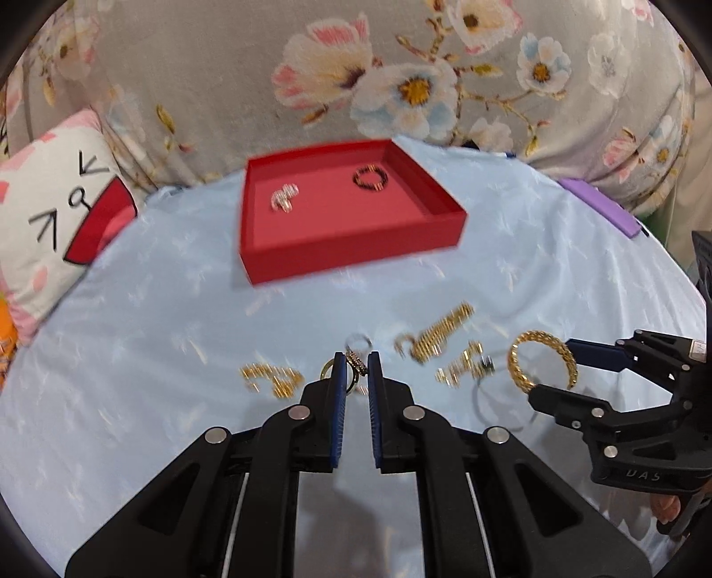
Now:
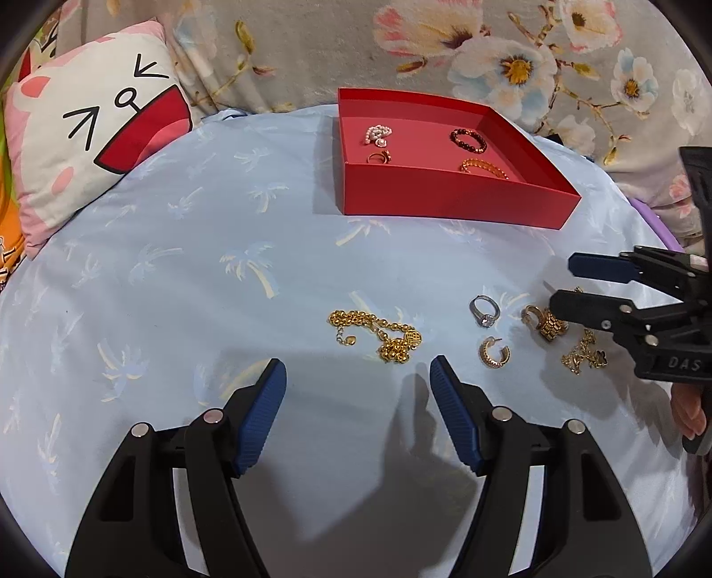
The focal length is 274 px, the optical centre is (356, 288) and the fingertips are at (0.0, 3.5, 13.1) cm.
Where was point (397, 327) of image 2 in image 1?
[285, 372]
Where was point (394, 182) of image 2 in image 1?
[288, 255]
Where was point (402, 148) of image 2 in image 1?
[306, 207]
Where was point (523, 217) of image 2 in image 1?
[415, 247]
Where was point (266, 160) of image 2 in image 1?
[196, 243]
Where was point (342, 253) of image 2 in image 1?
[250, 322]
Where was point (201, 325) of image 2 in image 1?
[163, 388]
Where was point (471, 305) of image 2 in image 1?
[346, 344]
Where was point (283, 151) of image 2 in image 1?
[208, 230]
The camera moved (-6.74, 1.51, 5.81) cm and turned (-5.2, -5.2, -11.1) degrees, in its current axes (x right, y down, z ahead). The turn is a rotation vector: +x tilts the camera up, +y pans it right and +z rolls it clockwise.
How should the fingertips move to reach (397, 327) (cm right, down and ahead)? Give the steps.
Match in image 1: (285, 372)
Lens distortion: small
Without the rotation = (285, 372) rotated by (5.2, 5.2, 11.1) degrees = (300, 332)
Shift in x = 300 - 397 = -97 px
Pixels from centre = 300 - 356 = -56 px
Depth = (focal length · move right - pixels from centre · move ahead) / shift = (274 · (-6.74) - (-56) · 5.81) / (-97) = (-1846.76 - (-325.36)) / (-97) = -1521.4 / (-97) = 15.7 cm
Right of the camera = (x - centre x) · depth / focal length = (397 - 356) · 15.7 / 274 = 2.3 cm
Down from the camera = (y - centre y) · depth / focal length = (327 - 288) · 15.7 / 274 = 2.2 cm
Offset = (right, down, depth) - fingertips = (2.3, 2.2, 15.7) - (0.0, 3.5, 13.1) = (2.3, -1.3, 2.6) cm
Between the fingers? no
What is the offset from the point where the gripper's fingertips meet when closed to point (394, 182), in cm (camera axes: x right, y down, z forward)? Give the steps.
Match in image 1: (288, 255)
Lens distortion: too large to triangulate
Depth by eye ≈ 19.2 cm
Right of the camera ≈ 2.9 cm
Down from the camera ≈ -7.9 cm
Offset = (right, down, depth) - fingertips = (2.9, -7.9, 19.2) - (0.0, 3.5, 13.1) = (2.9, -11.4, 6.1) cm
Between the fingers? no
